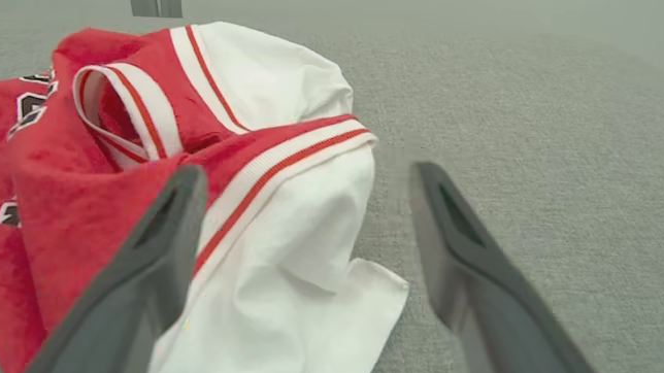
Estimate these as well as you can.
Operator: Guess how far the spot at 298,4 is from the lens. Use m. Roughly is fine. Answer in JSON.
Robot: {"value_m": 0.74}
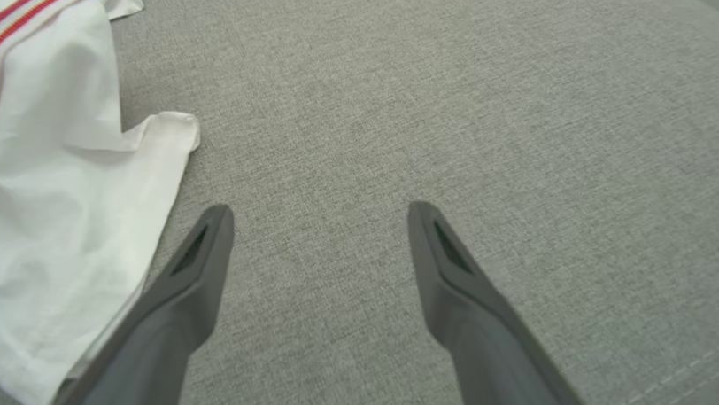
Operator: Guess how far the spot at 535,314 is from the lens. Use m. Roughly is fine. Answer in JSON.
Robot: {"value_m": 0.15}
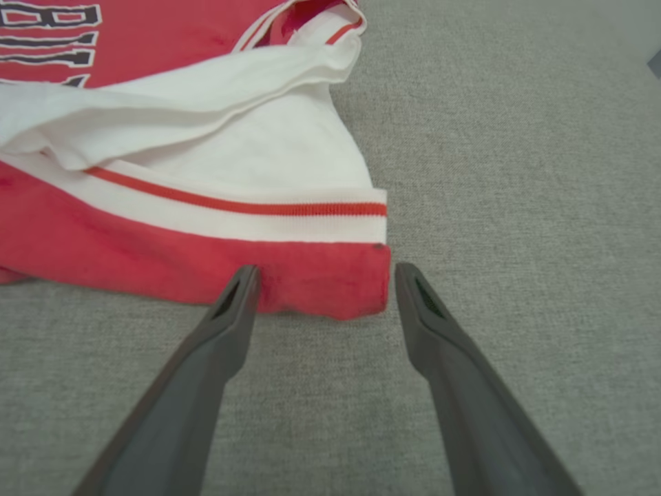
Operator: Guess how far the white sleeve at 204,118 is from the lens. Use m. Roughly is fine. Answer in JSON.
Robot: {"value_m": 0.12}
